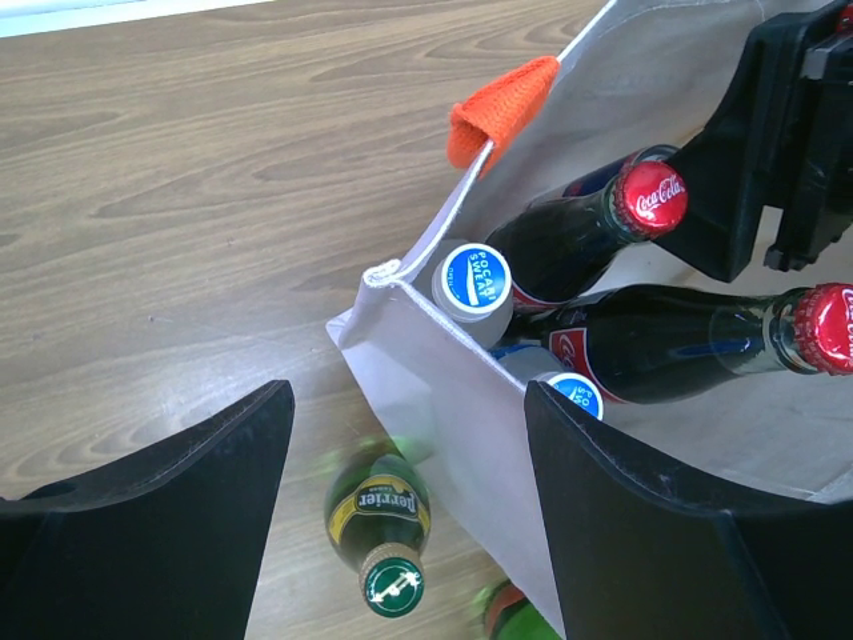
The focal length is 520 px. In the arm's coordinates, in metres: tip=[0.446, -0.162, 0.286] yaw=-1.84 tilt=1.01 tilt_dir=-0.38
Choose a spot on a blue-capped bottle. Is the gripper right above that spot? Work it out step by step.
Blue-capped bottle: at (467, 279)
Going straight down, the gripper lands at: (365, 392)
Error right in the picture ≈ 0.031 m
Error up in the picture ≈ 0.045 m
Picture right, in the arm's axes = (cos(yaw), sin(yaw)) = (cos(-1.84), sin(-1.84)) = (-0.266, -0.964)
Picture up, in the arm's axes = (-sin(yaw), cos(yaw)) = (0.964, -0.266)
Move = error right × picture right + error up × picture up = 0.031 × (-0.266, -0.964) + 0.045 × (0.964, -0.266) = (0.035, -0.042) m
Goal = tip + move = (0.446, -0.162) + (0.035, -0.042) = (0.481, -0.204) m
Distance to move = √(0.035² + (-0.042)²) = 0.055 m
Lined up (within 0.02 m)? 0.055 ≥ 0.02, so no
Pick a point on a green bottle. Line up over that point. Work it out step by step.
Green bottle: at (377, 503)
Going straight down, the gripper lands at: (365, 392)
Error right in the picture ≈ 0.002 m
Error up in the picture ≈ -0.060 m
Picture right, in the arm's axes = (cos(yaw), sin(yaw)) = (cos(-1.84), sin(-1.84)) = (-0.266, -0.964)
Picture up, in the arm's axes = (-sin(yaw), cos(yaw)) = (0.964, -0.266)
Move = error right × picture right + error up × picture up = 0.002 × (-0.266, -0.964) + (-0.060) × (0.964, -0.266) = (-0.058, 0.014) m
Goal = tip + move = (0.446, -0.162) + (-0.058, 0.014) = (0.388, -0.148) m
Distance to move = √((-0.058)² + 0.014²) = 0.060 m
Lined up before moving (within 0.02 m)? 0.060 ≥ 0.02, so no
